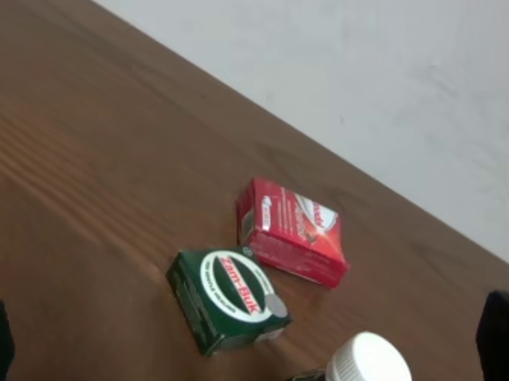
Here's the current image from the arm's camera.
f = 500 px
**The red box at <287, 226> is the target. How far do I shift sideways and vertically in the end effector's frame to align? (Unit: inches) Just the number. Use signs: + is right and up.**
(1.6, -6.1)

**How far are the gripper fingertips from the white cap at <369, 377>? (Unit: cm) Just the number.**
12.4

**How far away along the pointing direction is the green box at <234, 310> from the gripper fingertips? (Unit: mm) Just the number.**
155

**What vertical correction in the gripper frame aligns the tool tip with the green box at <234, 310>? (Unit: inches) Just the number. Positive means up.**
-5.9

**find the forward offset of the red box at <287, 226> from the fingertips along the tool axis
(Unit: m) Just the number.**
0.246

